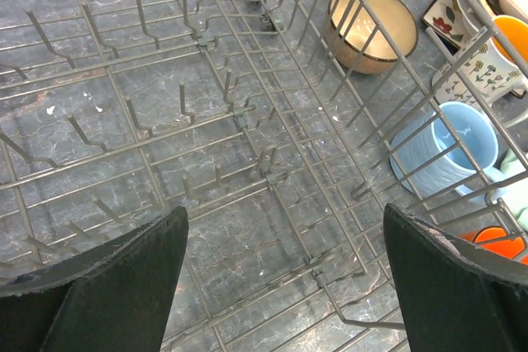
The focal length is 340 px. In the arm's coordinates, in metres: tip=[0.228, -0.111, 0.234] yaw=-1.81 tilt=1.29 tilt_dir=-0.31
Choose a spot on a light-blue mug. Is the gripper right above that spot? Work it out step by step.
Light-blue mug: at (450, 169)
Going straight down, the gripper lands at: (235, 270)
Offset right in the image ≈ 0.223 m
Offset up in the image ≈ 0.102 m
Image right, in the arm's axes = (cos(yaw), sin(yaw)) = (cos(-1.81), sin(-1.81)) = (-0.237, -0.972)
Image up, in the arm's axes = (-sin(yaw), cos(yaw)) = (0.972, -0.237)
Move = offset right * image right + offset up * image up = 0.223 * (-0.237, -0.972) + 0.102 * (0.972, -0.237) = (0.046, -0.241) m
New position = tip + move = (0.228, -0.111) + (0.046, -0.241) = (0.274, -0.352) m
Distance to move = sqrt(0.046^2 + (-0.241)^2) = 0.245 m
Lined up (within 0.02 m)? 0.245 >= 0.02, so no
